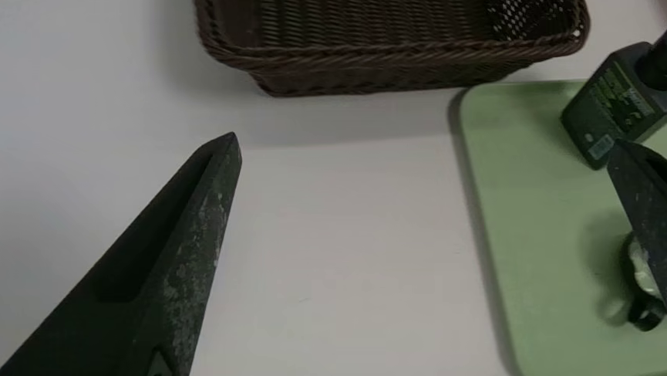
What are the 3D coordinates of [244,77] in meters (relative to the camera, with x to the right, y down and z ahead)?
(-0.080, -0.101, 0.461)

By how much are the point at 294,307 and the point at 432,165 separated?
6.43 inches

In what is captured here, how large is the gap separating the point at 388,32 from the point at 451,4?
0.08 metres

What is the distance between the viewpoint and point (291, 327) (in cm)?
36.9

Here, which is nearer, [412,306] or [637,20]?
[412,306]

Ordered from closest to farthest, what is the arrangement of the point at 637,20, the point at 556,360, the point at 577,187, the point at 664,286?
the point at 664,286 < the point at 556,360 < the point at 577,187 < the point at 637,20

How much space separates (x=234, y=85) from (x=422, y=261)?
229mm

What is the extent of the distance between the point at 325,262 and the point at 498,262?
13.6 centimetres

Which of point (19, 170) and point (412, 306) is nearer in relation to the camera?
point (412, 306)

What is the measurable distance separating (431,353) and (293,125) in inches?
8.62

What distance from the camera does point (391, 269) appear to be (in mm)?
387

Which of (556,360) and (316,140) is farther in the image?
(316,140)

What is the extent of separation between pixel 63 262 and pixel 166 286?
1.157ft

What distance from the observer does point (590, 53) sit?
1.574 feet

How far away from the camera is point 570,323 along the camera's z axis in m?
0.37

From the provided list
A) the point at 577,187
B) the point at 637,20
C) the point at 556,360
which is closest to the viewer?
the point at 556,360

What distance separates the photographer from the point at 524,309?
37.2cm

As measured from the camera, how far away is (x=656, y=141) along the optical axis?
436mm

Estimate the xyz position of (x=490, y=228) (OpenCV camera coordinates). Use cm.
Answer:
(12.9, 3.3, 39.7)

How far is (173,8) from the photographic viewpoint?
0.49 m

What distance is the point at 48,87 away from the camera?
1.491 ft

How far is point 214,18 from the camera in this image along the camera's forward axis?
1.176 ft

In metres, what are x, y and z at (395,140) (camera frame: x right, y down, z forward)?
(0.055, -0.042, 0.435)
